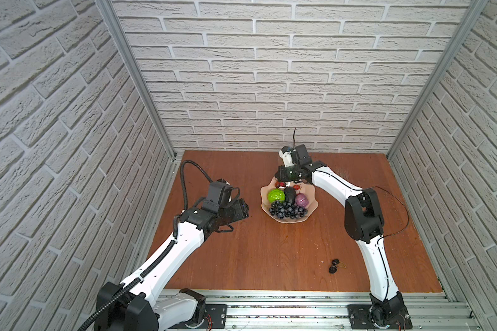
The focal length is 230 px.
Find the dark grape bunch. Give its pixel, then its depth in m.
(282, 210), 0.919 m
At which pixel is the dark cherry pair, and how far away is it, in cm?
(334, 262), 85.7 cm
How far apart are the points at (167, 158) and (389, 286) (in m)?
1.158
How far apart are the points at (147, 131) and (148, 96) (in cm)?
15.3
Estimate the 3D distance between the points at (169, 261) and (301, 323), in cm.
51.9
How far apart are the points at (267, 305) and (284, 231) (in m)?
0.282
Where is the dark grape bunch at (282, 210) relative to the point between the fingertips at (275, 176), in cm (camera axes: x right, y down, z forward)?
2.6, 13.8, -11.1
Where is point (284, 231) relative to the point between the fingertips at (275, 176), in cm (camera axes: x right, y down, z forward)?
3.7, 23.4, -7.6
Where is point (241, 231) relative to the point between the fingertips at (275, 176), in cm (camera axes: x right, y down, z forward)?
-14.3, 23.0, -7.3
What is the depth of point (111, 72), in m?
0.792
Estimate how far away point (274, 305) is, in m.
0.787
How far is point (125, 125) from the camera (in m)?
0.866
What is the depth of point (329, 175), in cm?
73.1
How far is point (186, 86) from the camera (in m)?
0.984
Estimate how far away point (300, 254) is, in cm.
89.3
